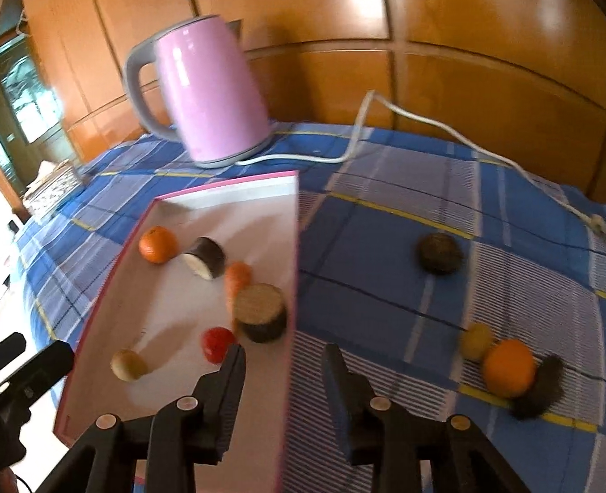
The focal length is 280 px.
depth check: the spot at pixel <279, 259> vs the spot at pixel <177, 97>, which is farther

the spot at pixel <177, 97>

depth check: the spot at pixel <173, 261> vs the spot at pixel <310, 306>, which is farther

the spot at pixel <173, 261>

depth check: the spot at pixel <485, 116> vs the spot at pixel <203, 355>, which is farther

the spot at pixel <485, 116>

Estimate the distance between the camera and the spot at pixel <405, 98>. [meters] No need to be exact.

~0.39 m

